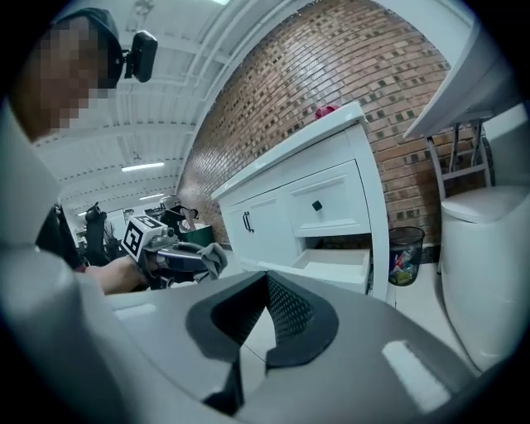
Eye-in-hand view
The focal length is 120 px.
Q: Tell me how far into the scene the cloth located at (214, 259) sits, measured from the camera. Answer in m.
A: 0.187 m
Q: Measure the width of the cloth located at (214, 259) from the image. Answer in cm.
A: 3.7 cm
